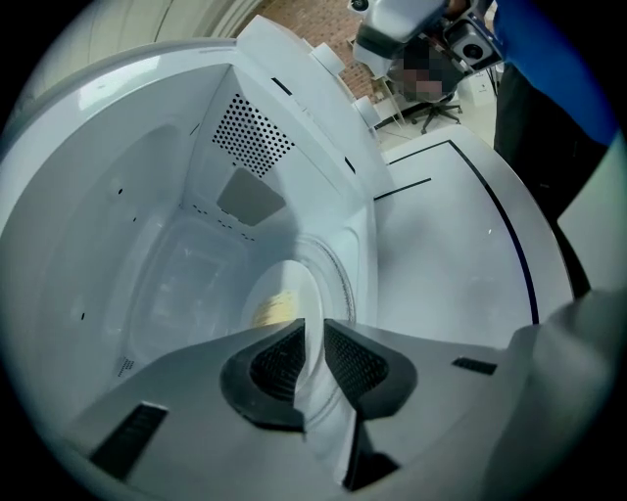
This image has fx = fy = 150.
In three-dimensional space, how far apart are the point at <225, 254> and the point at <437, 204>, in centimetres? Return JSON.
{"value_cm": 35.5}
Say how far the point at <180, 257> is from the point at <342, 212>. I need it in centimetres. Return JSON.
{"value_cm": 27.6}
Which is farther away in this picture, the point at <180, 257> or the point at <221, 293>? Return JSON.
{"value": "point at <221, 293>"}
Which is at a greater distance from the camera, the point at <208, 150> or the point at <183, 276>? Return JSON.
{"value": "point at <183, 276>"}
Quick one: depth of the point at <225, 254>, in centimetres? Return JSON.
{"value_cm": 27.3}
